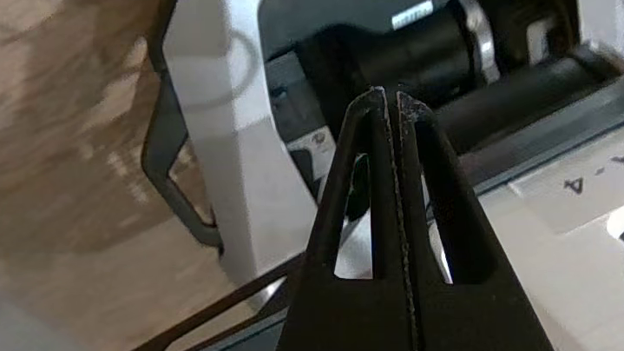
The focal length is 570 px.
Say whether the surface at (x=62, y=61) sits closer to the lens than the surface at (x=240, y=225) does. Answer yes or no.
No.
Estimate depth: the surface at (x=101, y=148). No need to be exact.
The depth is 81 cm.
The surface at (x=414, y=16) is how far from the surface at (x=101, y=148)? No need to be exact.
Close to 49 cm.
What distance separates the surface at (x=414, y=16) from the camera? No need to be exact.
Somewhere near 53 cm.
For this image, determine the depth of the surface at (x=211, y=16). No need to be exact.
47 cm, roughly.
